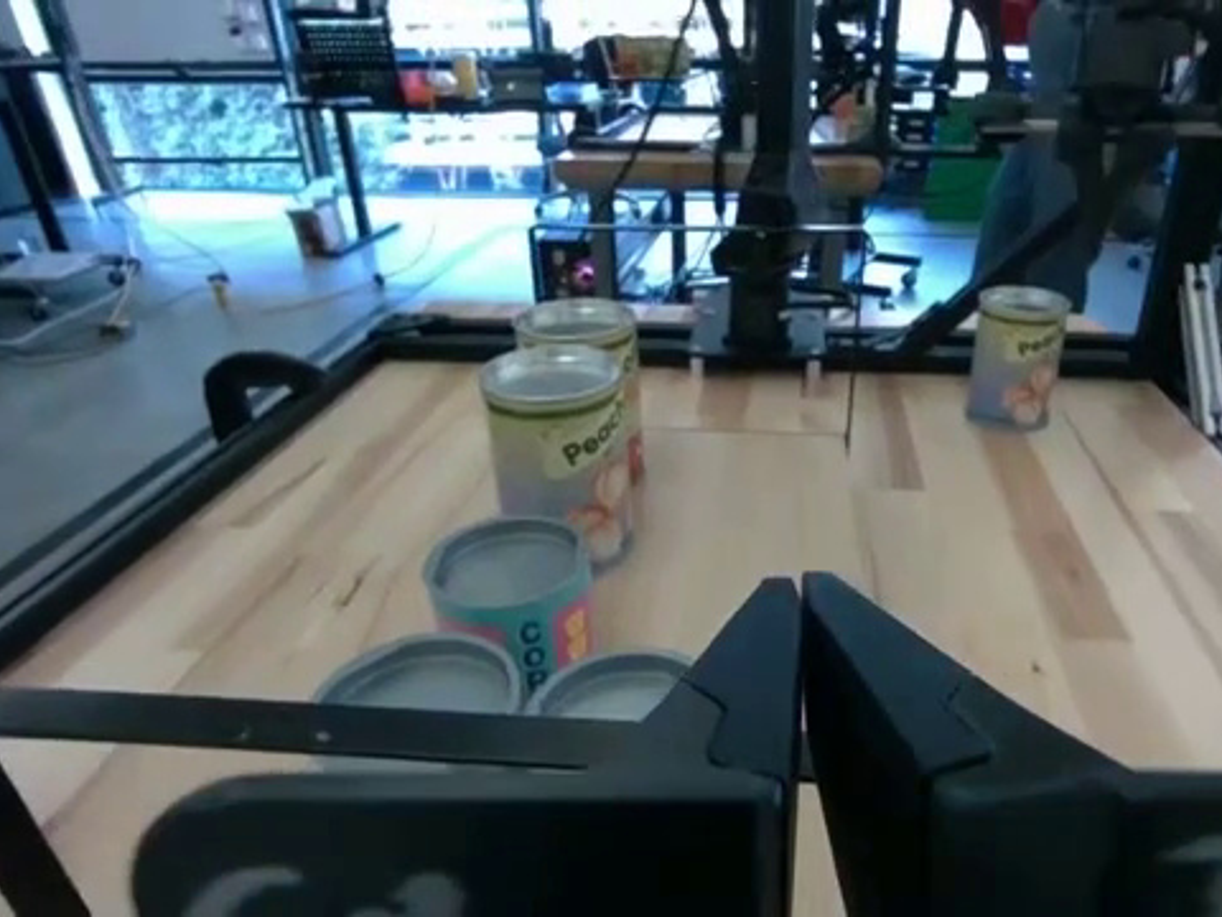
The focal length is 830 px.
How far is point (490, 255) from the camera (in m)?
3.89
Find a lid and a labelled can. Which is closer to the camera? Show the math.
Lid: pixel (515, 556), depth: about 33.9 cm
Labelled can: pixel (594, 322), depth: about 45.4 cm
Depths: 33.9 < 45.4
Closer to the camera: lid
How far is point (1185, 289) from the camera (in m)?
0.69
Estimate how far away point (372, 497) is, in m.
0.56
